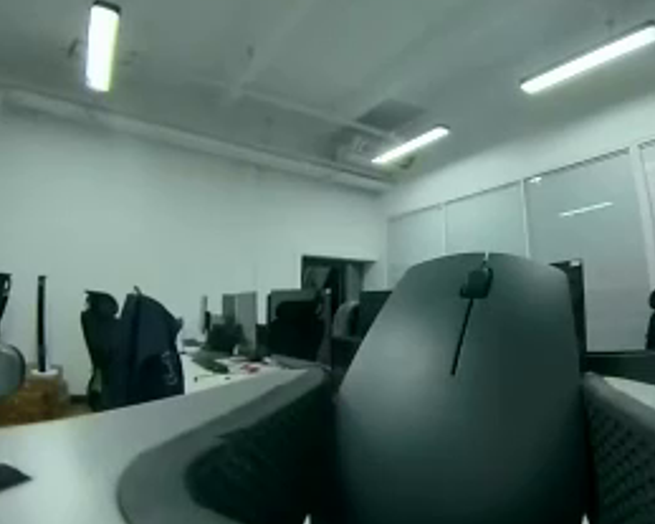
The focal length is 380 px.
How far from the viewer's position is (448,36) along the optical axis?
11.196 ft

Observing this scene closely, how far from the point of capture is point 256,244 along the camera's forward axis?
19.806 feet

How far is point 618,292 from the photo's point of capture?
2.966m

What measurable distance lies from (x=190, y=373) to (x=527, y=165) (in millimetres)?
3964

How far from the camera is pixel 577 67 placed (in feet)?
8.144

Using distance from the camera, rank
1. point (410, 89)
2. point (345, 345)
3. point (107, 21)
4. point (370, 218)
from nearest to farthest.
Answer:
point (345, 345)
point (107, 21)
point (410, 89)
point (370, 218)

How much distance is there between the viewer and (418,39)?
3.743m

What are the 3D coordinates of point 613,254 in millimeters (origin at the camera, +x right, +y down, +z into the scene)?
(2691, 25, 3021)

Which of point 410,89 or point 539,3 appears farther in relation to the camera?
point 410,89

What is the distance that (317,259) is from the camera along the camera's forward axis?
665.4 cm

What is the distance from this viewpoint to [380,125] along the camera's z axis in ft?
19.864

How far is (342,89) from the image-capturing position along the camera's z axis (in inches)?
197.01

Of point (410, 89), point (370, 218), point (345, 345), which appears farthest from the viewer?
point (370, 218)

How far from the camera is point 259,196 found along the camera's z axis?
19.846 ft

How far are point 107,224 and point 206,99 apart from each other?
2169 mm

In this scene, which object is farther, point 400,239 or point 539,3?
point 400,239

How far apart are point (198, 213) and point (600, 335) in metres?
5.299

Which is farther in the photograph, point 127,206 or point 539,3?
point 127,206

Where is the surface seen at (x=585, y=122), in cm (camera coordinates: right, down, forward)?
(271.7, -145.1, 328.3)

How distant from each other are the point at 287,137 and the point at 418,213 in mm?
2435

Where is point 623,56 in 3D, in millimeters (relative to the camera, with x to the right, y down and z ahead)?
(3004, -2104, 2811)

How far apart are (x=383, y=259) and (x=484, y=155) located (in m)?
2.781

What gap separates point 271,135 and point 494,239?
3.721 meters
